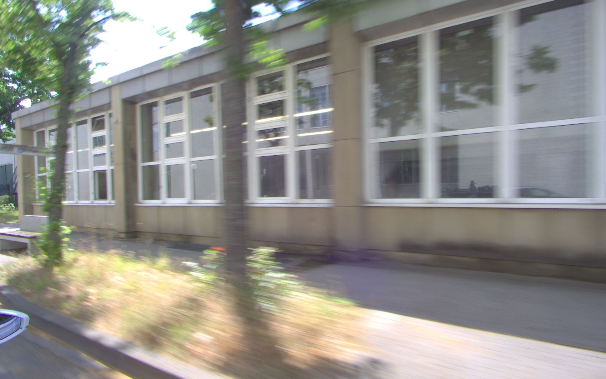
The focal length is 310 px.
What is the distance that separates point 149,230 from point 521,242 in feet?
31.1

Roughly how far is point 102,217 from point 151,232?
2750mm

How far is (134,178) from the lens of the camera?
32.8 ft

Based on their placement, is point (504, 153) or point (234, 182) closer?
point (234, 182)

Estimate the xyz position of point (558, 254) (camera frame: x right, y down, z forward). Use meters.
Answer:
(3.83, 0.85, 4.65)

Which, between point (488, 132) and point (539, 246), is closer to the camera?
point (539, 246)

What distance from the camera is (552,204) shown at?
4.81m

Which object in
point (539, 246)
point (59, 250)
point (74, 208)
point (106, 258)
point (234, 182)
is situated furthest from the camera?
point (74, 208)

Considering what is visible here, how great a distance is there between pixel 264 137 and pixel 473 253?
1197cm

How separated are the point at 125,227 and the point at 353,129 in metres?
7.91

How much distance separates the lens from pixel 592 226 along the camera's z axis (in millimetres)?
4445

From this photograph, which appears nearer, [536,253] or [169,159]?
[536,253]

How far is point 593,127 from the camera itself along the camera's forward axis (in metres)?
4.87

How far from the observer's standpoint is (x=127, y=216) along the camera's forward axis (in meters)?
9.78

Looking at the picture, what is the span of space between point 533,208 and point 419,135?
83.4 inches

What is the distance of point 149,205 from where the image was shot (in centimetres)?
965

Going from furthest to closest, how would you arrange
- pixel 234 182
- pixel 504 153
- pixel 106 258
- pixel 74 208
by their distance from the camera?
pixel 74 208 → pixel 106 258 → pixel 504 153 → pixel 234 182

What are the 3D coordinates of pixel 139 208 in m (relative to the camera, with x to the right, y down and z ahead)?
(-5.22, 0.41, 9.89)

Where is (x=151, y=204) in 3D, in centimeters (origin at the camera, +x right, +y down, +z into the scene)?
(-468, 28, 955)

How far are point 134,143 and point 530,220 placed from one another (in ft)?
34.4

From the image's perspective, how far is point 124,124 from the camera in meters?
9.71

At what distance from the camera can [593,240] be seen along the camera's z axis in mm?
4438

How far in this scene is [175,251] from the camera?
7.53 m
